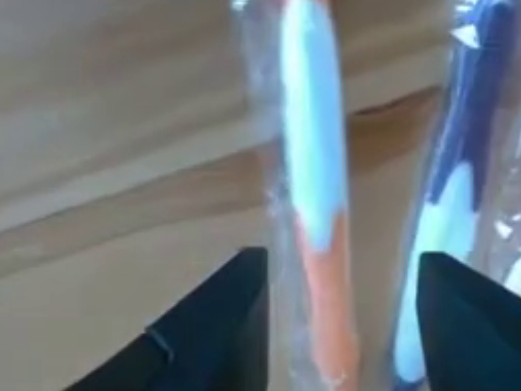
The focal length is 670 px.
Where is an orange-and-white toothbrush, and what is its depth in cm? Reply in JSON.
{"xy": [309, 66], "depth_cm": 15.6}
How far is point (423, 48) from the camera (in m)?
0.158
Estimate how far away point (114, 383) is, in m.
0.062
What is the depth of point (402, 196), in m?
0.169
